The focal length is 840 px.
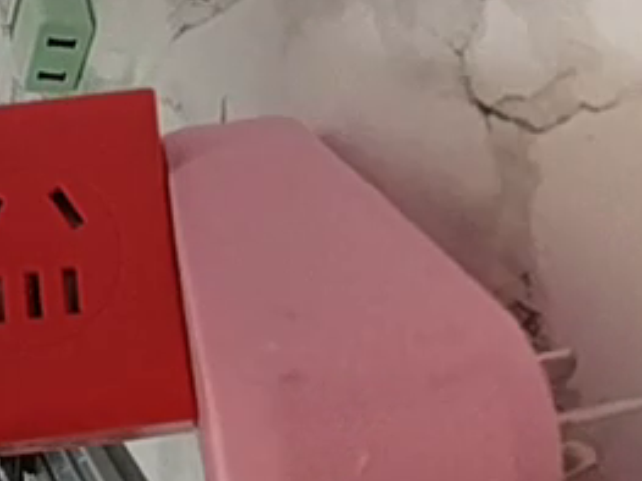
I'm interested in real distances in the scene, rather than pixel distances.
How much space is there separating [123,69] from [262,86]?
0.11m

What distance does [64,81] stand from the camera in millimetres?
349

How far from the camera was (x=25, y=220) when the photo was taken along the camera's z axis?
0.14 metres

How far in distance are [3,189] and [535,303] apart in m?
0.09

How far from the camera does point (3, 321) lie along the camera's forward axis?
13.0 centimetres

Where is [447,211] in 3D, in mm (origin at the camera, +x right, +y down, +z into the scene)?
(23, -5, 152)

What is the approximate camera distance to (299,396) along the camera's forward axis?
0.234 ft

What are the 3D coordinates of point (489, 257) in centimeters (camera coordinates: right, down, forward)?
(2.9, 0.3, 14.3)

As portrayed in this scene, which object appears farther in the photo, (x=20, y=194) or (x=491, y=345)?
(x=20, y=194)

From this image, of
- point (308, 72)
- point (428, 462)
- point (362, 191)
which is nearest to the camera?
point (428, 462)

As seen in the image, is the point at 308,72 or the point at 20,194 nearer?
the point at 20,194

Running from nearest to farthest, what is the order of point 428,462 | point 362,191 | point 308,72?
1. point 428,462
2. point 362,191
3. point 308,72

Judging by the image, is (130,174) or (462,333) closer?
(462,333)

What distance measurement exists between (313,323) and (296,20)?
13.3 cm

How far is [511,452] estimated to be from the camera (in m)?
0.07

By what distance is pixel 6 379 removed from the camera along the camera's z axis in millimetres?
128

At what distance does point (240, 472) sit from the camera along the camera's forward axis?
0.07m

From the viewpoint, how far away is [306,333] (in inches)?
3.03

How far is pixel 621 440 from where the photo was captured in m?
0.12

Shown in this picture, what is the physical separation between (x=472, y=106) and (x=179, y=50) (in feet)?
0.45

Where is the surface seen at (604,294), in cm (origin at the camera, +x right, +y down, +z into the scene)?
(4.3, 0.8, 12.2)

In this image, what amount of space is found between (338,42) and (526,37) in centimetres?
5.7
